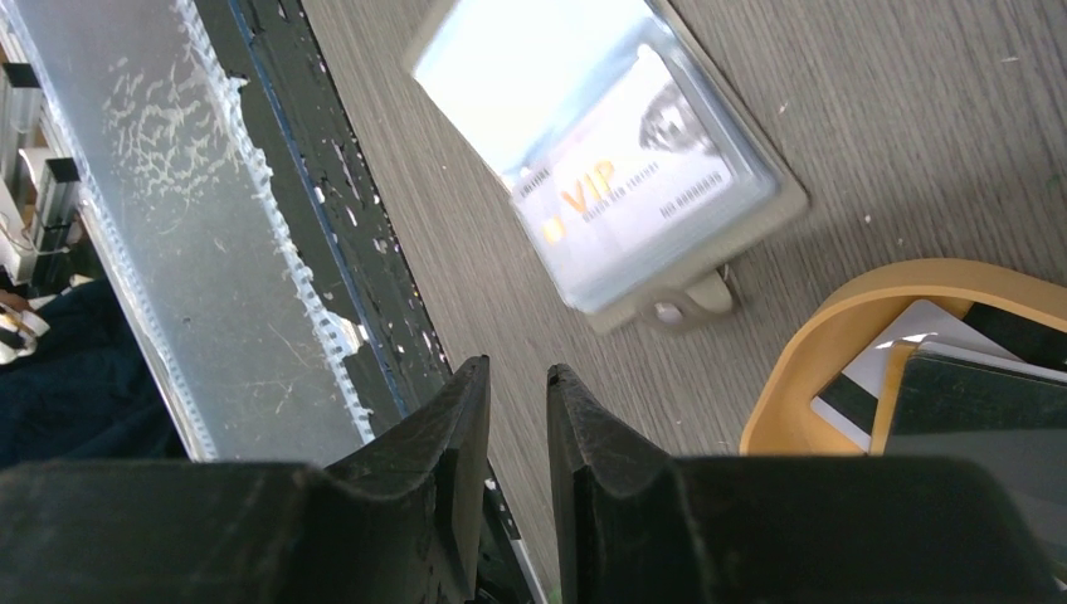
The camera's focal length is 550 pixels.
### 12 centimeters wide hole, the pale credit card at x=634, y=170 pass or not
yes

